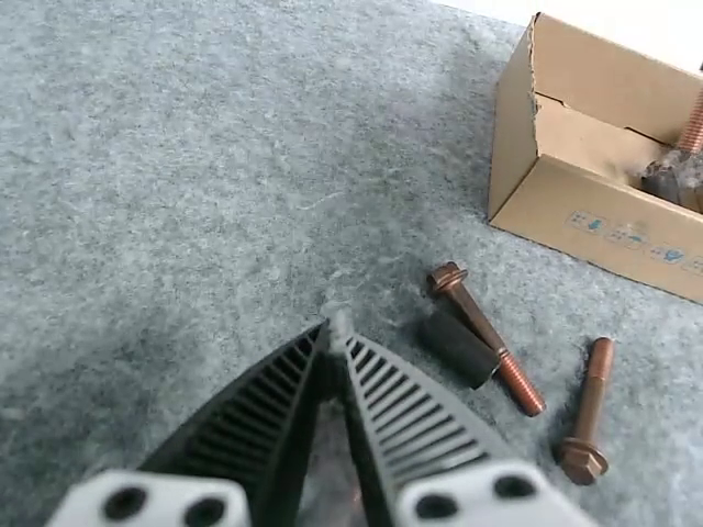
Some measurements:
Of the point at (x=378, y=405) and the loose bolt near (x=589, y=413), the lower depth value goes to the point at (x=378, y=405).
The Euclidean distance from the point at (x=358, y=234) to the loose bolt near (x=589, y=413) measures 127 millimetres.
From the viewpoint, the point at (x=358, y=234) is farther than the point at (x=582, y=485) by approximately 45 millimetres.
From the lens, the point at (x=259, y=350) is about 190 millimetres away.
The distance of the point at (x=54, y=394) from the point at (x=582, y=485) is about 195 millimetres.
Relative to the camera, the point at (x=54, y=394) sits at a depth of 162 millimetres.
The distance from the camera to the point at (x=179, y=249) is 207 millimetres.
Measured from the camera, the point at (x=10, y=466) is 147 millimetres away.
